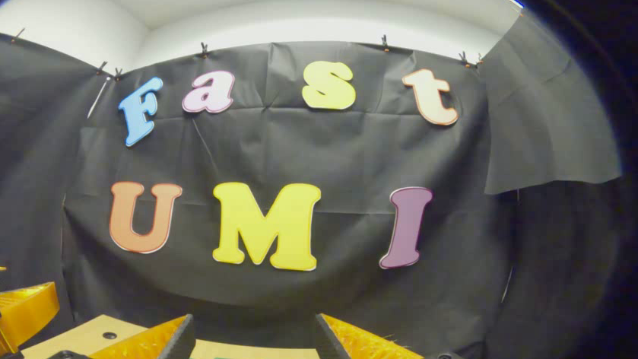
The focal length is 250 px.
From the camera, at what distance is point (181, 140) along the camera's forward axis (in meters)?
0.838

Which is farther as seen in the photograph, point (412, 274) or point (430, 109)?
point (430, 109)

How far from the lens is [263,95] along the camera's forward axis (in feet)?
2.983

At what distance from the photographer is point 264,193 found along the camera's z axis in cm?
79.4

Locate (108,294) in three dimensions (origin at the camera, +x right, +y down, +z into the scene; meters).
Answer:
(-0.841, 0.524, 0.602)

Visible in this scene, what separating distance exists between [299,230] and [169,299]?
1.853ft

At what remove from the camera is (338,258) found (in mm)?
745

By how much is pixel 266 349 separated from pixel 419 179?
861 mm

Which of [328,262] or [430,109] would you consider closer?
[328,262]

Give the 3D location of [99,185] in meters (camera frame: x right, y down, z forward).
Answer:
(-0.890, -0.011, 0.705)

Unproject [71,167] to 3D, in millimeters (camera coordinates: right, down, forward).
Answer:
(-1085, -122, 669)

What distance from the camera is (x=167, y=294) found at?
65.5cm

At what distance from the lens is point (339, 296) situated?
2.424ft

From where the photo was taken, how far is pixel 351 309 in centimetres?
73.6

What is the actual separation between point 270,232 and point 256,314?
33.9 centimetres

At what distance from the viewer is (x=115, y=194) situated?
27.93 inches

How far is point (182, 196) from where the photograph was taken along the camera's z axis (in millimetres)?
771

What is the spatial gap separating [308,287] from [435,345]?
0.595 metres

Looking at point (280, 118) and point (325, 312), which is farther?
point (280, 118)

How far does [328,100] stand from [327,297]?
2.662 ft

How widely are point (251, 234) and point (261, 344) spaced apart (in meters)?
0.484
